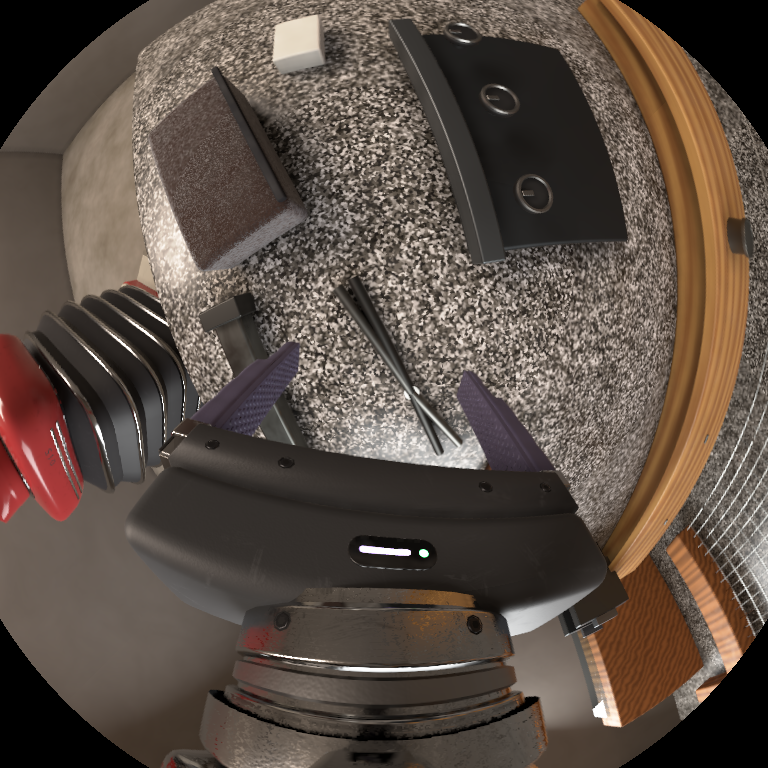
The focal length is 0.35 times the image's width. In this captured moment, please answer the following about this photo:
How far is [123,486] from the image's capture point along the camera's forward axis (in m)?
0.964

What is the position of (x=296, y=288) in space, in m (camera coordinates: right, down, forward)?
(-0.120, -0.131, 0.345)

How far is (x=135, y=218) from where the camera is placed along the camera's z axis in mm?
656

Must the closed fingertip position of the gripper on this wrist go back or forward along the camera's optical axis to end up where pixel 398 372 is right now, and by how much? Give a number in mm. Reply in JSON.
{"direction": "forward", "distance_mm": 168}

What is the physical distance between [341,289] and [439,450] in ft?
0.965

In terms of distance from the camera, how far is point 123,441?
0.359 m

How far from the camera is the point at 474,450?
0.457m

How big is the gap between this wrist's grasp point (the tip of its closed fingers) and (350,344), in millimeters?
182

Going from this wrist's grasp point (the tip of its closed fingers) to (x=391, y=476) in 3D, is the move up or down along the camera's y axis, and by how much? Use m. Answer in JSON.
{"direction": "down", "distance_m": 0.037}

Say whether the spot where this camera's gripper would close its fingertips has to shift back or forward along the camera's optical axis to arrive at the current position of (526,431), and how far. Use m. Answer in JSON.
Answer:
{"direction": "back", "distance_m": 0.077}

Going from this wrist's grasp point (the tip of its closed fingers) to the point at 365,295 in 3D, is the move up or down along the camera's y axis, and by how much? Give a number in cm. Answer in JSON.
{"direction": "up", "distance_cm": 10.3}

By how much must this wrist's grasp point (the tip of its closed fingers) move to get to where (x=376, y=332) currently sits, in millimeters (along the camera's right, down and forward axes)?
(-8, -58, 147)

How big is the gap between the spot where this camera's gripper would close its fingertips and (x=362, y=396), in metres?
0.209

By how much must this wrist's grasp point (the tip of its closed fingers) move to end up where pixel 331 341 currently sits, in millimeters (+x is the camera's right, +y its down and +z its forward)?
(-72, -50, 169)

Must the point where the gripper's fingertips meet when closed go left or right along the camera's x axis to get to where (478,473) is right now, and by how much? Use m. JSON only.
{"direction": "right", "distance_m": 0.032}

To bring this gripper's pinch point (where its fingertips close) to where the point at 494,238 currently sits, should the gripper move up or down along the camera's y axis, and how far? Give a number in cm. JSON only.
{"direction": "up", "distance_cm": 14.5}

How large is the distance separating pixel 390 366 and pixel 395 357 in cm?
1.5

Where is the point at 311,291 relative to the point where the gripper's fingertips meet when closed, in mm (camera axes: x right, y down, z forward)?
(-97, -116, 139)

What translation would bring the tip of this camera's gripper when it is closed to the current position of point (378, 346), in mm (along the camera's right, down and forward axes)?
(-5, -39, 153)
